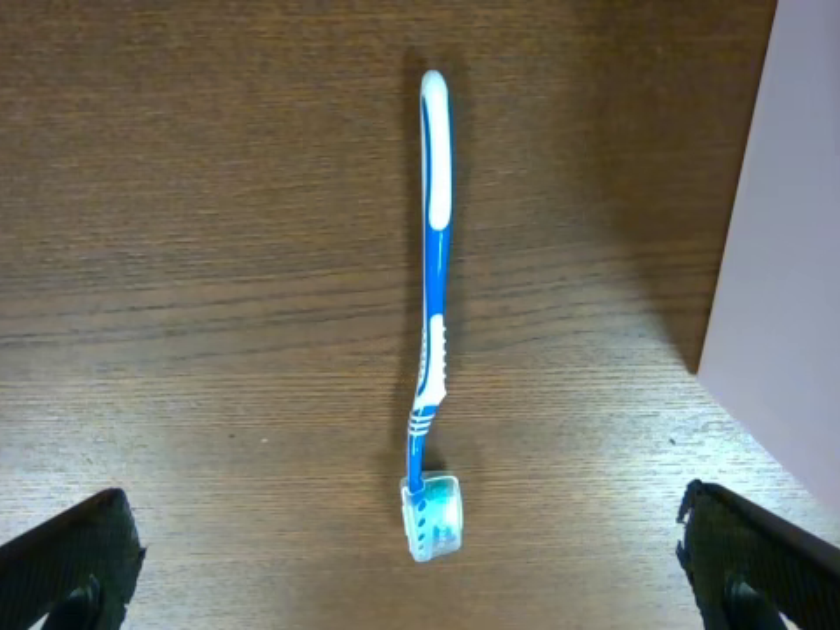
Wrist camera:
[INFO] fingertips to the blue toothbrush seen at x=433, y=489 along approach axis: 10.7 centimetres
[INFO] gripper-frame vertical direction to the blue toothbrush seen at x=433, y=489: down
